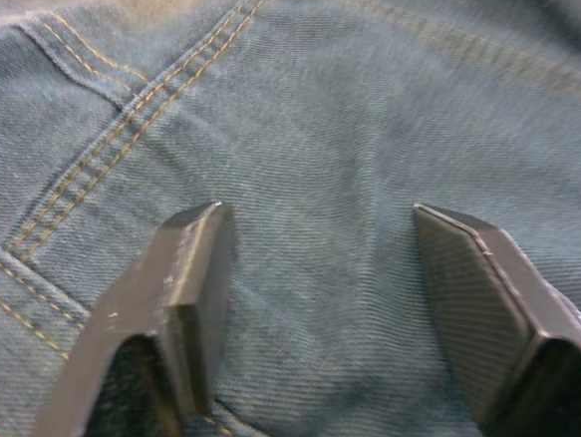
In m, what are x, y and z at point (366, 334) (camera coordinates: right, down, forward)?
(0.016, 0.025, 0.085)

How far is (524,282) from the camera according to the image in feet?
0.21

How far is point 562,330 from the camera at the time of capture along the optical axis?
57 mm

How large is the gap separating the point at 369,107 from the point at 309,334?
71 mm

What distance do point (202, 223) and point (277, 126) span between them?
0.05m

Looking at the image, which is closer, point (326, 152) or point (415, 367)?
point (415, 367)

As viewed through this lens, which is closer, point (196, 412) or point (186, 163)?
point (196, 412)

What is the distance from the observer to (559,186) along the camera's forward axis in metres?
0.11

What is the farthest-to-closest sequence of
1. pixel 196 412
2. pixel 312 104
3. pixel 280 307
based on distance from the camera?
pixel 312 104 → pixel 280 307 → pixel 196 412

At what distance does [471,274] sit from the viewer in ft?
0.23

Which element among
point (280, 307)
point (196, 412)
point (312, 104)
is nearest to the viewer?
point (196, 412)

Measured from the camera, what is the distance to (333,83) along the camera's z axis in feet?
0.41

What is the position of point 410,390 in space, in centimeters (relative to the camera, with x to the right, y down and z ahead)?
(2.5, 3.6, 8.2)

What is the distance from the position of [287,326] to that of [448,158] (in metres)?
0.07

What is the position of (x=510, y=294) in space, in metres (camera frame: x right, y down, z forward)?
(0.035, 0.012, 0.062)

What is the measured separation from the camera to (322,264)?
9.7cm

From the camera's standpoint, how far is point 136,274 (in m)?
0.07

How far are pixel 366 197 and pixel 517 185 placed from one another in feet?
0.15

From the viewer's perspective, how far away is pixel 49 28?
12.2cm

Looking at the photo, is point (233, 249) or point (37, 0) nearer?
point (233, 249)

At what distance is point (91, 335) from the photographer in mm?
57

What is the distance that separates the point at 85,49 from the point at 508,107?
0.14 meters

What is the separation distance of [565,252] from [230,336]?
0.08 meters
